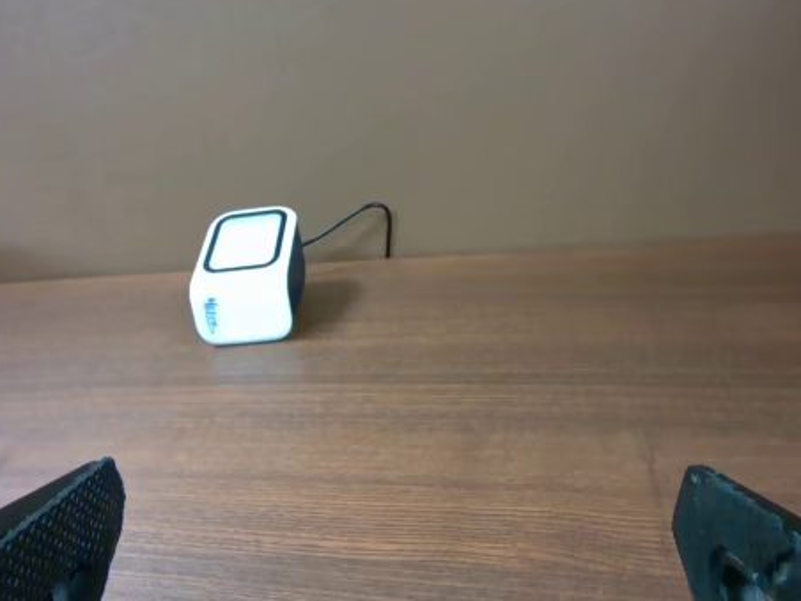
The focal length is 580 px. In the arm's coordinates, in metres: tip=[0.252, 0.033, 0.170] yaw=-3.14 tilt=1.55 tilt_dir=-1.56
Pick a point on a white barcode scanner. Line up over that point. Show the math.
White barcode scanner: pixel (248, 279)
Going straight down, the gripper lands: below the picture
Error right in the picture ~ -0.150 m
Error up in the picture ~ 0.374 m
Picture right, in the arm's axes = (cos(yaw), sin(yaw)) = (cos(-3.14), sin(-3.14)) = (-1.000, -0.002)
Picture up, in the arm's axes = (-sin(yaw), cos(yaw)) = (0.002, -1.000)
Move = error right * picture right + error up * picture up = -0.150 * (-1.000, -0.002) + 0.374 * (0.002, -1.000) = (0.151, -0.374) m
Target = tip + move = (0.252, 0.033) + (0.151, -0.374) = (0.403, -0.341) m
Distance to move = sqrt(0.151**2 + (-0.374)**2) = 0.403 m
Lined up before moving (within 0.02 m)? 0.403 >= 0.02, so no
